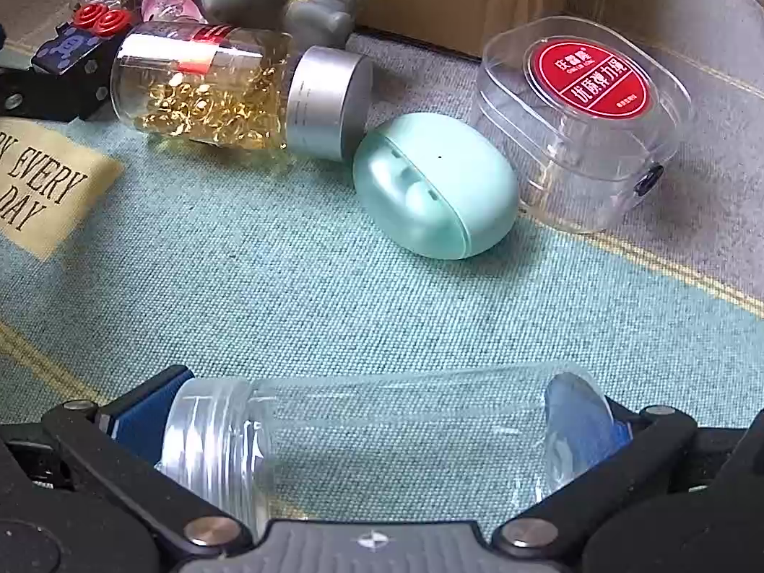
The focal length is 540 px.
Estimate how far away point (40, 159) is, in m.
0.201
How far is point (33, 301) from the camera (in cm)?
16.4
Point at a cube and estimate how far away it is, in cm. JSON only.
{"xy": [66, 60], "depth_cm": 19.7}
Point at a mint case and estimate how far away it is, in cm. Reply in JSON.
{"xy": [435, 186], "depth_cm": 16.6}
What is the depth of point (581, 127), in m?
0.161
